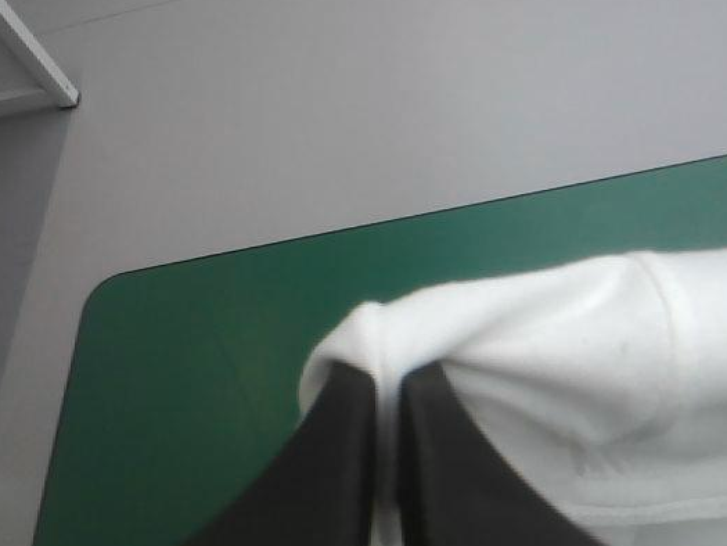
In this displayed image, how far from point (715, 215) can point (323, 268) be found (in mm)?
306

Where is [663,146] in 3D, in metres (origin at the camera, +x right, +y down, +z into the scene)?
(0.245, -0.103, 0.548)

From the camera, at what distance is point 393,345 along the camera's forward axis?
113mm

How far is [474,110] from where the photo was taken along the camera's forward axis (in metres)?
0.620

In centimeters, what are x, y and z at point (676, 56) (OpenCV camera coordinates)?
(27.8, -19.3, 59.3)

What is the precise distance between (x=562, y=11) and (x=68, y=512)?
610 mm

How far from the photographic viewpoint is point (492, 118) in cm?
60.9

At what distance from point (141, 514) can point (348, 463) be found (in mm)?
465

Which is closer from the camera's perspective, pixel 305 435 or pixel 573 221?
pixel 305 435

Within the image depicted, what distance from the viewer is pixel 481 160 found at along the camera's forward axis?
586 millimetres

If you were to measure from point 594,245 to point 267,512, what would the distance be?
484mm

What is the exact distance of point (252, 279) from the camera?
58.4cm

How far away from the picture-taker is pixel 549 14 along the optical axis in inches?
26.08

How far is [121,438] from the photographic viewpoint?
536mm

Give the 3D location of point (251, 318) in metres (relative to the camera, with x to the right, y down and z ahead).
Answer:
(-0.091, 0.036, 0.564)

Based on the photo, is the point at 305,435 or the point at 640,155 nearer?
the point at 305,435

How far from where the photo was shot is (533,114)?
599 millimetres

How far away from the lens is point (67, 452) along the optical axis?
54.1cm

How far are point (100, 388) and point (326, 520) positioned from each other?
538 mm

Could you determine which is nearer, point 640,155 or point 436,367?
point 436,367

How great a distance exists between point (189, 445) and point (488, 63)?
0.431 meters
